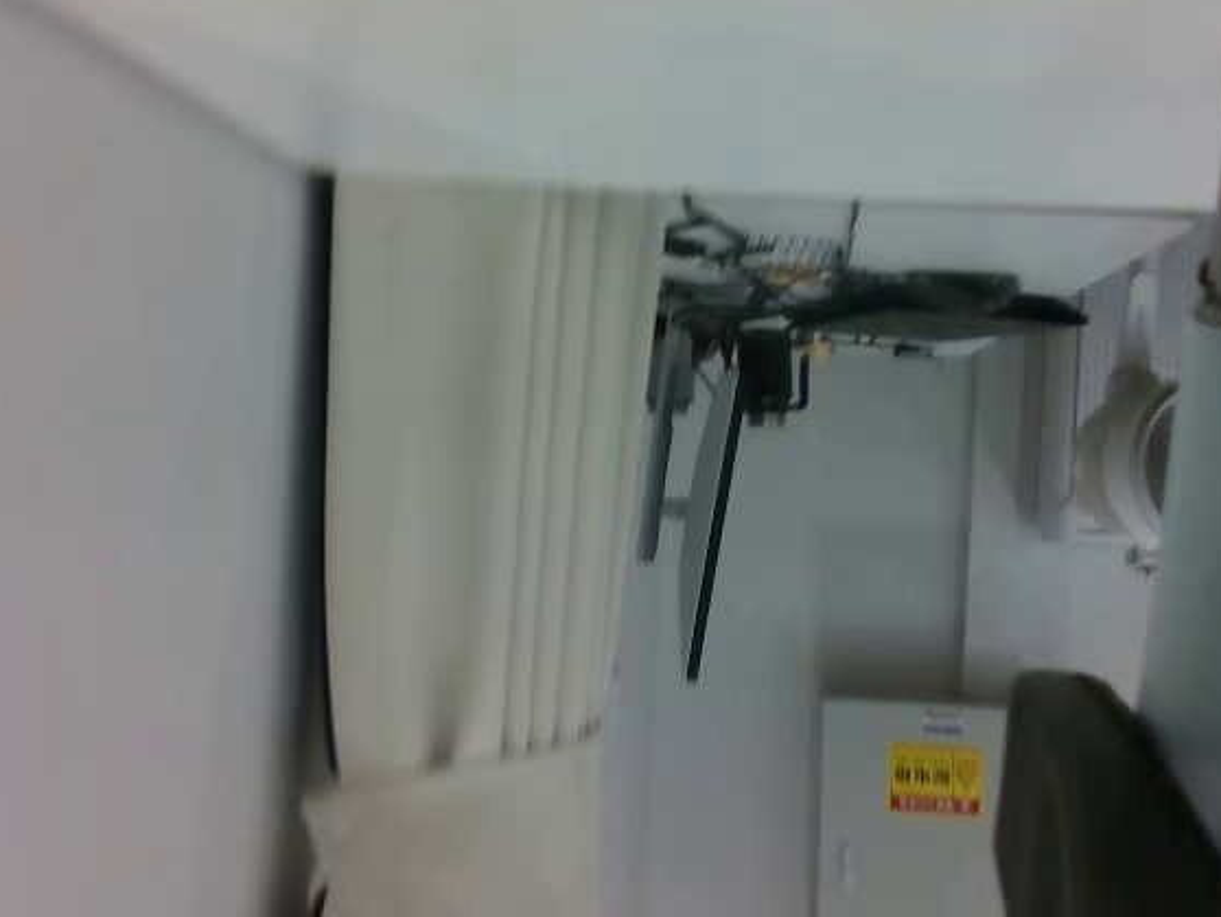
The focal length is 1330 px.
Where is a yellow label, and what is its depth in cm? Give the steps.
Location: (935, 775)
Opposite edges: (887, 779), (981, 779)
Size in the image = 981 - 887 = 94 px
Physical size ~ 16.4 cm
Depth = focal length * physical size / size in the image = 1330 * 16.4 / 94 = 232.0 cm
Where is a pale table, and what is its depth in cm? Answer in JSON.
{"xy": [723, 20], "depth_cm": 42.0}
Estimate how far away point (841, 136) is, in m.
0.55
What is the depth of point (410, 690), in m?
0.70
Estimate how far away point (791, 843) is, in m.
2.44
